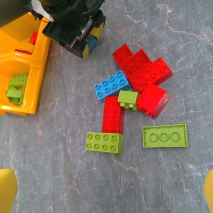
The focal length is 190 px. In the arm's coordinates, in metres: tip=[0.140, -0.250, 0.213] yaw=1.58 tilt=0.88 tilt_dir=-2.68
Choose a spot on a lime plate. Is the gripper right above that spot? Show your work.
Lime plate: at (165, 136)
Spot straight below the gripper: (179, 172)
Offset right in the image ≈ -0.013 m
Offset up in the image ≈ 0.050 m
Image right, in the arm's axes = (cos(yaw), sin(yaw)) = (cos(1.58), sin(1.58)) = (-0.009, 1.000)
Image up, in the arm's axes = (-sin(yaw), cos(yaw)) = (-1.000, -0.009)
Move = offset right × image right + offset up × image up = -0.013 × (-0.009, 1.000) + 0.050 × (-1.000, -0.009) = (-0.050, -0.013) m
Target = tip + move = (0.140, -0.250) + (-0.050, -0.013) = (0.090, -0.263) m
Distance to move = √((-0.050)² + (-0.013)²) = 0.052 m
Lined up (within 0.02 m)? 0.052 ≥ 0.02, so no
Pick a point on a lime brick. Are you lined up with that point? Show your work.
Lime brick: at (104, 142)
Spot straight below the gripper: (179, 172)
Offset right in the image ≈ -0.110 m
Offset up in the image ≈ 0.047 m
Image right, in the arm's axes = (cos(yaw), sin(yaw)) = (cos(1.58), sin(1.58)) = (-0.009, 1.000)
Image up, in the arm's axes = (-sin(yaw), cos(yaw)) = (-1.000, -0.009)
Move = offset right × image right + offset up × image up = -0.110 × (-0.009, 1.000) + 0.047 × (-1.000, -0.009) = (-0.046, -0.110) m
Target = tip + move = (0.140, -0.250) + (-0.046, -0.110) = (0.094, -0.360) m
Distance to move = √((-0.046)² + (-0.110)²) = 0.119 m
Lined up (within 0.02 m)? 0.119 ≥ 0.02, so no
